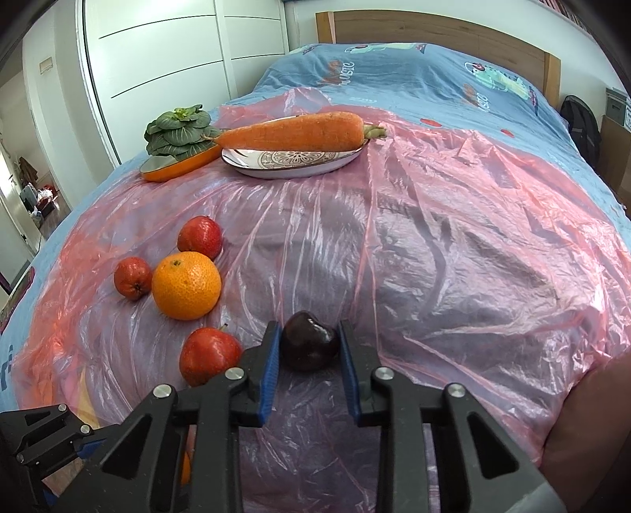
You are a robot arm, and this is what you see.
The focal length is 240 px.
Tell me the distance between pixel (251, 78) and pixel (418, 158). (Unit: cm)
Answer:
I get 135.4 centimeters.
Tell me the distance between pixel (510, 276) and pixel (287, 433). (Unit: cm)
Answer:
I get 15.0 centimeters.
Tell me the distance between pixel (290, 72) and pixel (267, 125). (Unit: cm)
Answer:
I get 84.0 centimeters.
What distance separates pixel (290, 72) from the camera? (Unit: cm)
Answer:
Close to 78.6 centimeters.
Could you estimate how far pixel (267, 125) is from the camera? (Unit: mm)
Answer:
Around 251 millimeters.
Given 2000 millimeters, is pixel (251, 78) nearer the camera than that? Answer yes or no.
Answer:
yes
